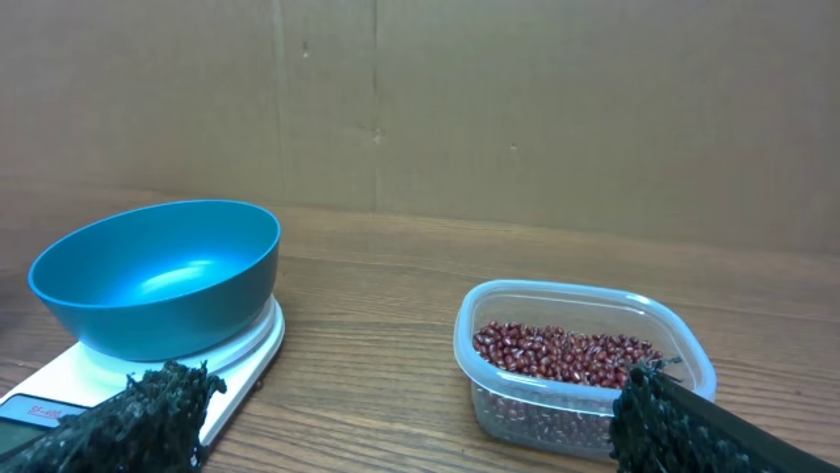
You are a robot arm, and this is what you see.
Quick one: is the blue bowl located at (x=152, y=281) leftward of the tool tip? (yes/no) yes
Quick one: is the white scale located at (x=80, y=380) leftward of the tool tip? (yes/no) yes
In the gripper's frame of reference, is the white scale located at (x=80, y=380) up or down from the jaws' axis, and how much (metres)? The gripper should go 0.150 metres down.
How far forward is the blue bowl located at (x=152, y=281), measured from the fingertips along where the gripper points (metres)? About 0.251 metres along the axis.
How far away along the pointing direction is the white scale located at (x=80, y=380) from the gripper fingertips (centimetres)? About 15.8 centimetres along the axis.
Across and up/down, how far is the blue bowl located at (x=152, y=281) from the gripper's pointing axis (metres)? Move 0.236 metres left and 0.124 metres down.
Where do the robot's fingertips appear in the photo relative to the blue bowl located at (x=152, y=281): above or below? In the photo, the robot's fingertips are below the blue bowl located at (x=152, y=281).
